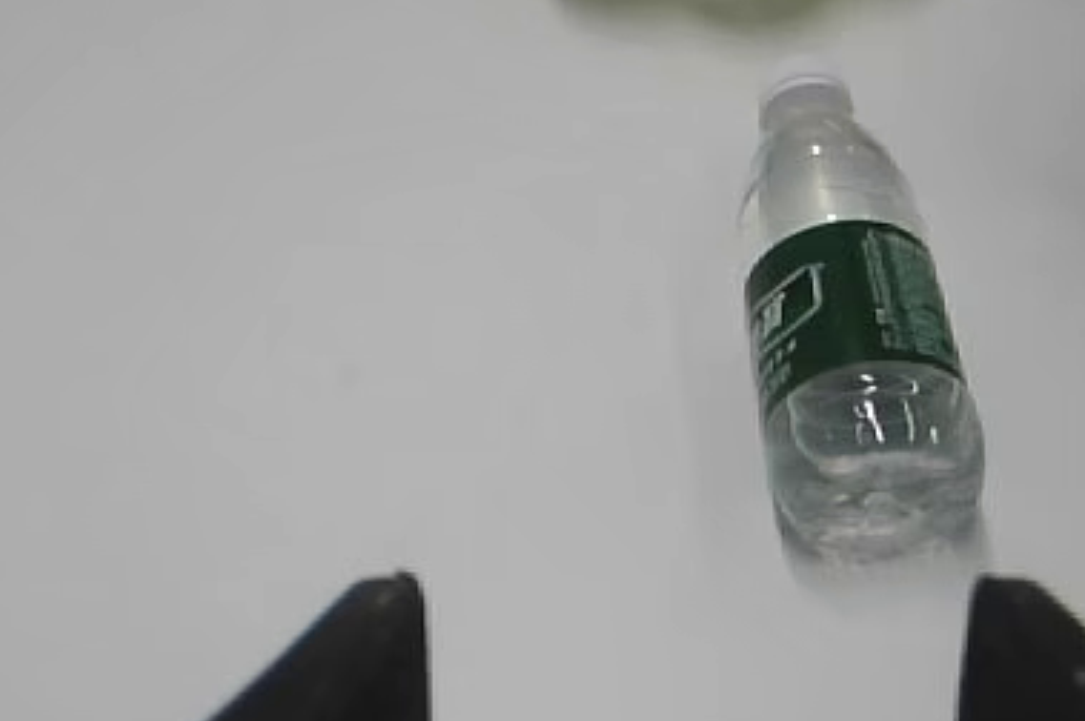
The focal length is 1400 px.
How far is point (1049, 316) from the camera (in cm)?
46.6
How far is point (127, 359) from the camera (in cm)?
45.4
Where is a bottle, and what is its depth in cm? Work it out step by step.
Location: (871, 424)
Edge pixels: (751, 329), (938, 287)
Size in pixels = √((938 - 751)² + (329 - 287)²) = 192 px
Physical size ≈ 5.5 cm
Distance from the camera = focal length × physical size / size in pixels = 1400 × 5.5 / 192 = 40.1 cm
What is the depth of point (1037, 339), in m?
0.459
